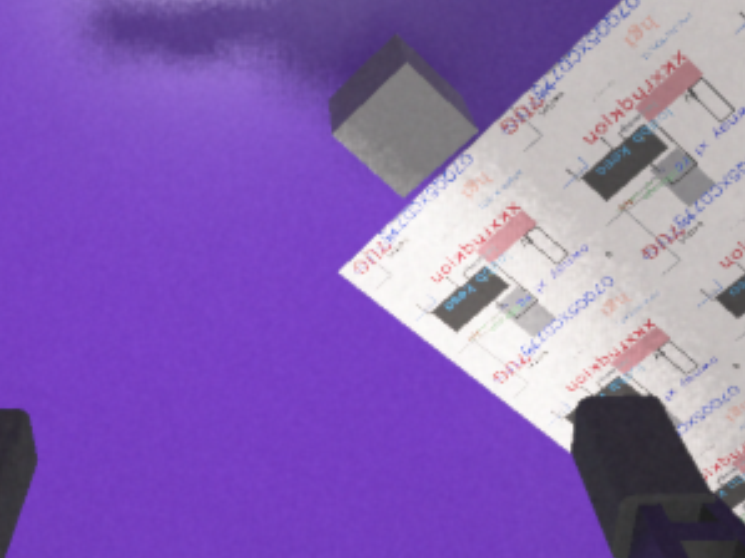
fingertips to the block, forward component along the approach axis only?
11.9 centimeters

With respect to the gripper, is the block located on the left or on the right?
Right

